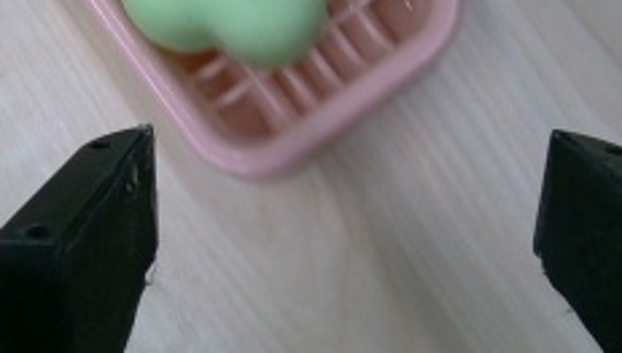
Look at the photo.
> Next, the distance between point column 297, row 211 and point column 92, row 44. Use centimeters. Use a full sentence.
The segment joining point column 297, row 211 and point column 92, row 44 has a length of 8.5 centimeters.
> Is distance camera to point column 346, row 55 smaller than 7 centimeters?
Nope
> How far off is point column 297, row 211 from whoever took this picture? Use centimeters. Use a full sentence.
Looking through the camera, point column 297, row 211 is about 18.2 centimeters away.
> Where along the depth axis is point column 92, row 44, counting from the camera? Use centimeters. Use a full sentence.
The camera sees point column 92, row 44 at a depth of 18.4 centimeters.
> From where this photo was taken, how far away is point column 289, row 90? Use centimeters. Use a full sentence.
Seen from the camera, point column 289, row 90 lies at a depth of 16.4 centimeters.
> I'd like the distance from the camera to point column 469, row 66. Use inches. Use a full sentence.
The z-distance from the camera to point column 469, row 66 is 7.1 inches.
